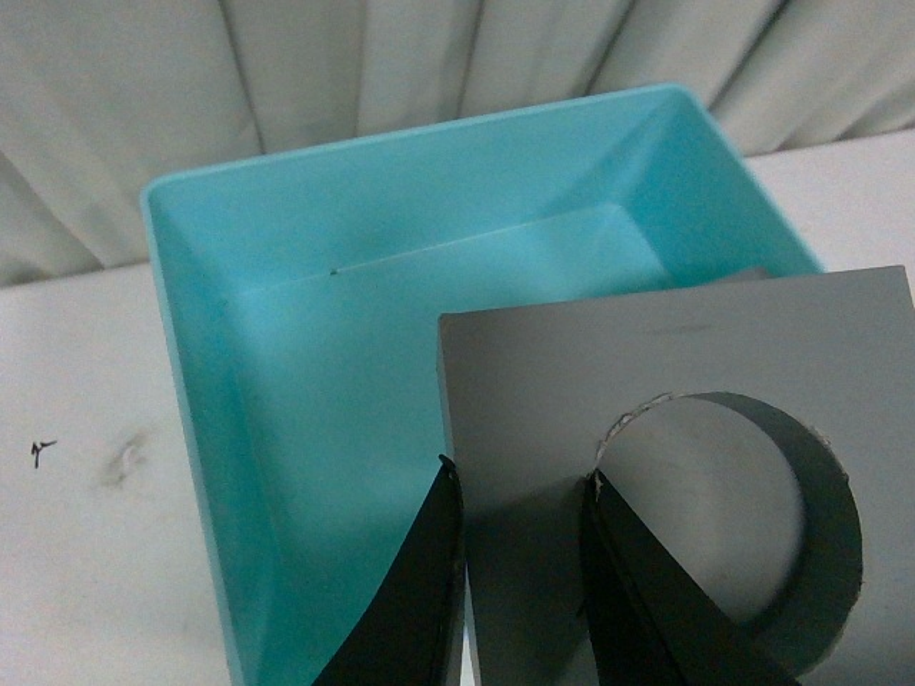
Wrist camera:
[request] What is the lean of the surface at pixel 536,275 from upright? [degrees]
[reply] 89°.
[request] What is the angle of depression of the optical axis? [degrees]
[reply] 62°.
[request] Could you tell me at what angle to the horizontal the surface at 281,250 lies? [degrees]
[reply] 87°.
